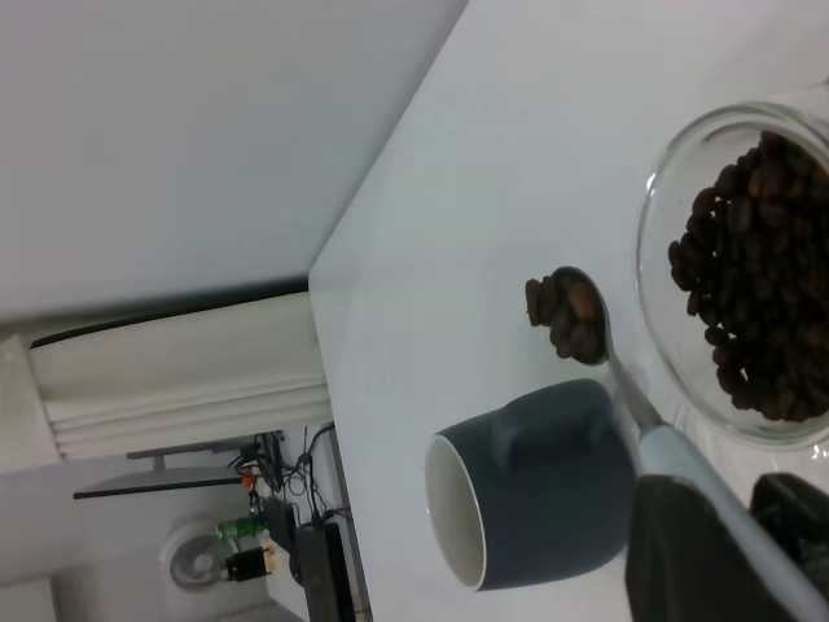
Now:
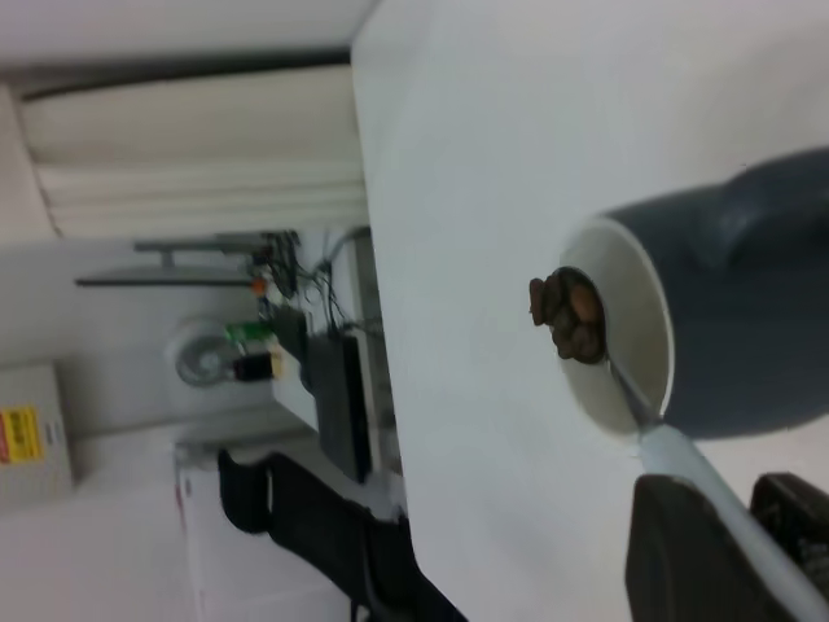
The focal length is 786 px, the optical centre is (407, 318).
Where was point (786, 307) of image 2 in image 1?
[557, 486]
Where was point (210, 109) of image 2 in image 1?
[192, 340]
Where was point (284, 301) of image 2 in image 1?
[272, 493]
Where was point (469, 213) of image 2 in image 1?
[402, 413]
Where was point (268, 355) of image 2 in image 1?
[261, 551]
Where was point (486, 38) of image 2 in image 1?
[397, 282]
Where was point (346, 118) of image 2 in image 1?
[307, 335]
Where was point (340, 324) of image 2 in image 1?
[322, 513]
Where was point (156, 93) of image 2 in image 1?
[146, 332]
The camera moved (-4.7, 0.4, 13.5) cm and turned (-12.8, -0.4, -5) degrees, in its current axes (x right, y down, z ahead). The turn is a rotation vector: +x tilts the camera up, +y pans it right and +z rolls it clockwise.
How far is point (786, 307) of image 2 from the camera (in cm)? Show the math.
In image 1: (557, 486)
Lens distortion: small
Corrected for the turn = (557, 486) rotated by (12.8, 0.4, 5) degrees = (552, 321)
Parallax in x = 552 - 786 = -234 px
Pixels from centre = 552 - 407 = 145 px
Depth = (focal length * move right - pixels from centre * move ahead) / parallax = (786 * (-4.7) - 145 * 13.5) / (-234) = (-3694.2 - 1957.5) / (-234) = -5651.7 / (-234) = 24.2 cm
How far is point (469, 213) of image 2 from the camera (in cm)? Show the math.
In image 1: (402, 413)
Lens distortion: small
Corrected for the turn = (402, 413) rotated by (12.8, 0.4, 5) degrees = (407, 236)
Parallax in x = 407 - 469 = -62 px
Pixels from centre = 407 - 407 = 0 px
Depth = (focal length * move right - pixels from centre * move ahead) / parallax = (786 * (-4.7) - 0 * 13.5) / (-62) = (-3694.2 - 0) / (-62) = -3694.2 / (-62) = 59.6 cm
